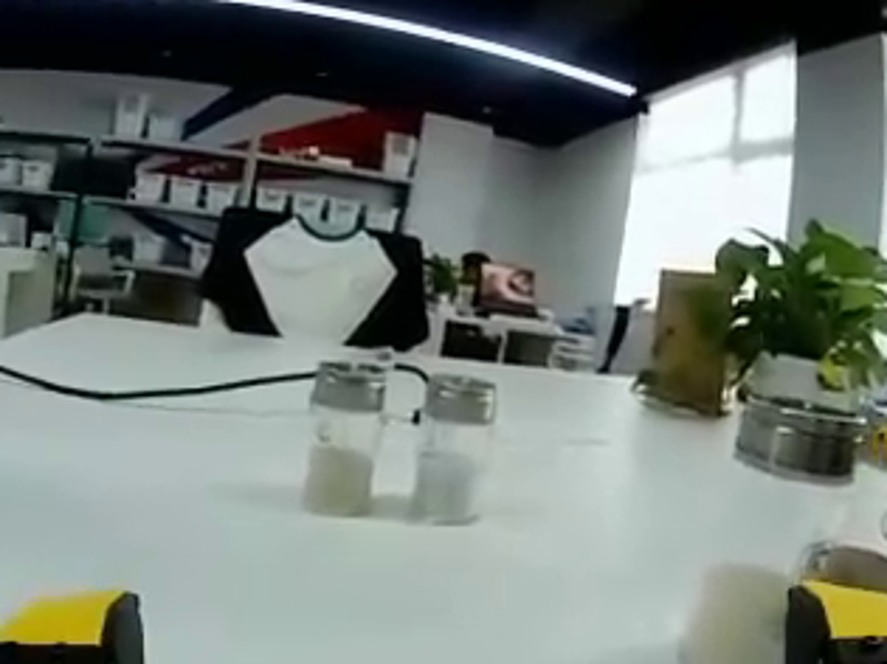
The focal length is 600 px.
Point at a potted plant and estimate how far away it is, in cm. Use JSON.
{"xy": [809, 313], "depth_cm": 84.3}
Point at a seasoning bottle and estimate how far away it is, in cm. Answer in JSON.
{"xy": [460, 400], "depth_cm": 35.7}
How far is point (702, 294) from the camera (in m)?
1.000
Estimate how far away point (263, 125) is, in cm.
472.6
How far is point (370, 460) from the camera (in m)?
0.353
